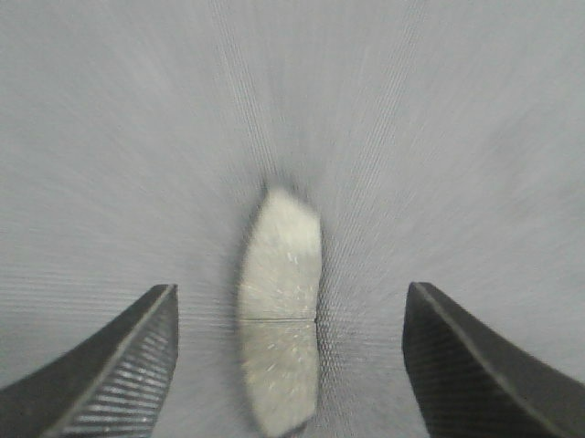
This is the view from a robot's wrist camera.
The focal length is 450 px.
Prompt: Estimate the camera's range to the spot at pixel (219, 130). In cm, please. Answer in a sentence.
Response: It's roughly 20.6cm from the lens.

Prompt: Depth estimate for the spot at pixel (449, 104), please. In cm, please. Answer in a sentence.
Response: I'd say 21.8cm.

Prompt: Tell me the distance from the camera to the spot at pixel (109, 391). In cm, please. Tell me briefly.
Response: About 7.7cm.

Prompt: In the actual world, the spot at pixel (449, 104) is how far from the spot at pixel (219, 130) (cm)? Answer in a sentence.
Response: I'd say 11.0cm.

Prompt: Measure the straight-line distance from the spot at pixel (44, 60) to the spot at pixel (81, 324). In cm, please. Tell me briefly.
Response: Looks like 11.7cm.

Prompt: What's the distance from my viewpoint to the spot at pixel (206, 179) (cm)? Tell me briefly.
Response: Around 20.4cm.

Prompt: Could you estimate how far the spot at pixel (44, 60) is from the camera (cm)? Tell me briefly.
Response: Roughly 19.9cm.

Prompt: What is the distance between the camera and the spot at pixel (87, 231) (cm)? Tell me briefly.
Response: 19.7cm from the camera.

